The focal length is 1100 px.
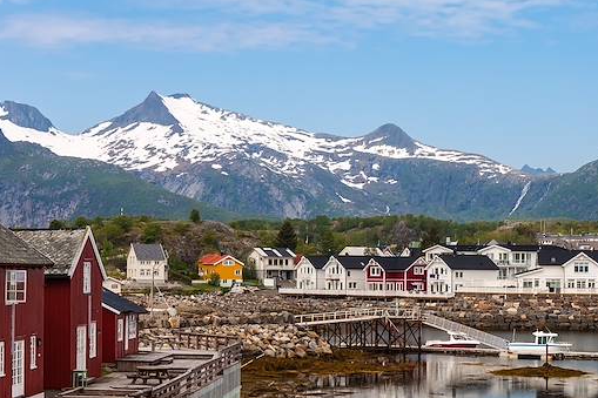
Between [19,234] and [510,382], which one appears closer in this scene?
[19,234]

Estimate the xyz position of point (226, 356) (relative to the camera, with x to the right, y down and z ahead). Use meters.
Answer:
(-2.77, 5.98, 41.57)

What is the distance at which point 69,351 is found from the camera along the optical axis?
3793 cm

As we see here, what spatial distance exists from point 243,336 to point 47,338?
121ft

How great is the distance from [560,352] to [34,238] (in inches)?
1955

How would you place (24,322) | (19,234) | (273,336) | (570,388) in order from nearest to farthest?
(24,322) → (19,234) → (570,388) → (273,336)

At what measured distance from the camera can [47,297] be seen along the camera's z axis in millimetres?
37944

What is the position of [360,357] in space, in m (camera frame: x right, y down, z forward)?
(4.26, 11.07, 76.36)

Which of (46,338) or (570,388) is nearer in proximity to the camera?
(46,338)

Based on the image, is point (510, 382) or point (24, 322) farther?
point (510, 382)

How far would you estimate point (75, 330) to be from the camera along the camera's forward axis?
38662mm

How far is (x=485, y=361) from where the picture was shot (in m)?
77.7

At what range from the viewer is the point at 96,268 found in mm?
41468

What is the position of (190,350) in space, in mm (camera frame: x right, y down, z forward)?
(-5114, 7171, 51759)

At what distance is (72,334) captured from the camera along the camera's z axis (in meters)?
38.2

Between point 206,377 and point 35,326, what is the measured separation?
5.89 m

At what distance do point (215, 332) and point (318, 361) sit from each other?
28.7 ft

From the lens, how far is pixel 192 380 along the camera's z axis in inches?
1367

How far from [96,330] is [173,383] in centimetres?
1026

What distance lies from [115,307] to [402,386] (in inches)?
938

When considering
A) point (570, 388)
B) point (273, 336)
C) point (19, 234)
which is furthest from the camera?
point (273, 336)

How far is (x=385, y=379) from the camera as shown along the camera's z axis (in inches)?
2605

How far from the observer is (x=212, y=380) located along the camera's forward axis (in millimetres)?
37624
